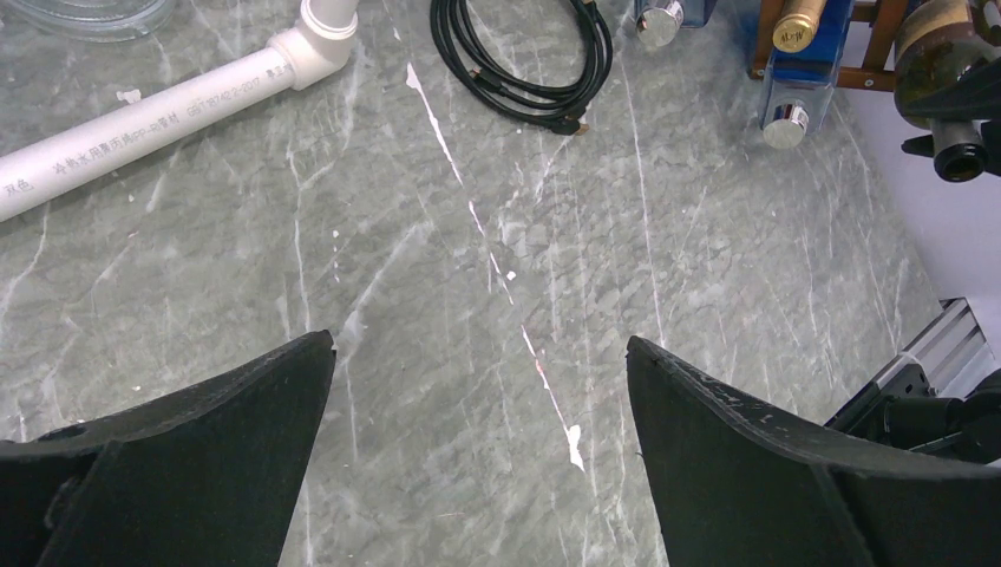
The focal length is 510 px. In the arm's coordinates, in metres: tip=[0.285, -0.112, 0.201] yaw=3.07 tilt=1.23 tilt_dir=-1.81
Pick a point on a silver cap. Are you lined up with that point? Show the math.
Silver cap: at (658, 23)
Spot straight below the gripper: (355, 396)
Gap right in the picture ≈ 0.194 m
Gap up in the picture ≈ 0.298 m
Picture right, in the arm's axes = (cos(yaw), sin(yaw)) = (cos(3.07), sin(3.07)) = (-0.997, 0.072)
Picture up, in the arm's axes = (-sin(yaw), cos(yaw)) = (-0.072, -0.997)
Move = gap right × picture right + gap up × picture up = 0.194 × (-0.997, 0.072) + 0.298 × (-0.072, -0.997) = (-0.215, -0.283) m
Target = tip + move = (0.285, -0.112) + (-0.215, -0.283) = (0.070, -0.395) m
Distance to move = √((-0.215)² + (-0.283)²) = 0.355 m
Lined up (within 0.02 m)? 0.355 ≥ 0.02, so no
